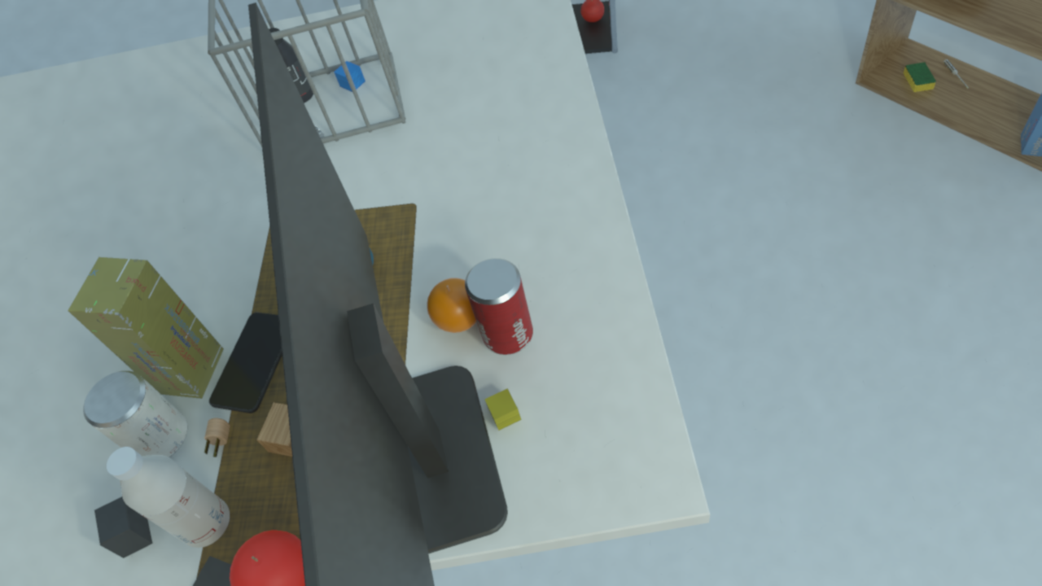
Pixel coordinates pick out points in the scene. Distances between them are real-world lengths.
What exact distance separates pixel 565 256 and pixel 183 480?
1.770 feet

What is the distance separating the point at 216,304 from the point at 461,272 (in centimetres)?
34.9

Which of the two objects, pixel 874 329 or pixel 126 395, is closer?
pixel 126 395

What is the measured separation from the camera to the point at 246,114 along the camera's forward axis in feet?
3.950

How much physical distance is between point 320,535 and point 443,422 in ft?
1.652

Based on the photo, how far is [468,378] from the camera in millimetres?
987

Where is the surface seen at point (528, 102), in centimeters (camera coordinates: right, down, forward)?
(1.2, -30.2, 127.1)

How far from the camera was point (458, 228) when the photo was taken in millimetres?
1142

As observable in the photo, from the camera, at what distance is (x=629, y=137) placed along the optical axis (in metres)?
2.407

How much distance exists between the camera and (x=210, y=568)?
0.902 metres

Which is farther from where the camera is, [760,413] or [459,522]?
[760,413]

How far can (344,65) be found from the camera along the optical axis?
3.854ft

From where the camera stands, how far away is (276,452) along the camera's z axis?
97.1cm

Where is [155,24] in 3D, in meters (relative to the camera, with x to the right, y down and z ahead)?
(-1.418, -1.042, 3.111)

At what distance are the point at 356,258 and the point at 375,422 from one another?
0.792ft

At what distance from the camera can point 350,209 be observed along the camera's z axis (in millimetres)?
959

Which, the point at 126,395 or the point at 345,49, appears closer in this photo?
the point at 126,395
